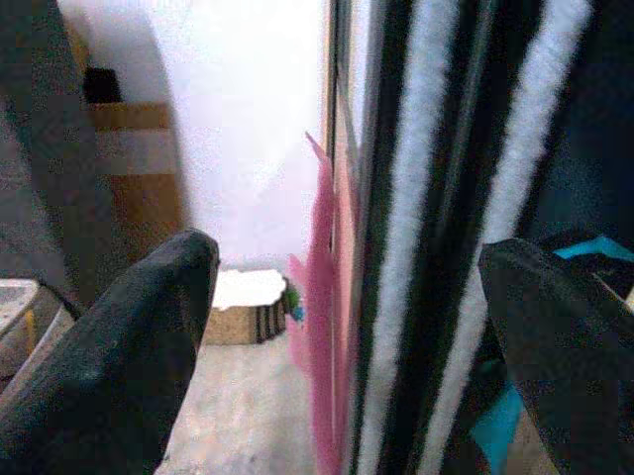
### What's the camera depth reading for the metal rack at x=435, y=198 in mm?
121 millimeters

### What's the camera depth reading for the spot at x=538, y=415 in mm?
78 millimeters

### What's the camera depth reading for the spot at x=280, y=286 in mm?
1136 millimeters

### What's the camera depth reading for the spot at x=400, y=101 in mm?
111 millimeters

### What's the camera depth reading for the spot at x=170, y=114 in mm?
988 millimeters

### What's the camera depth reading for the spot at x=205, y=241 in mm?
94 millimeters

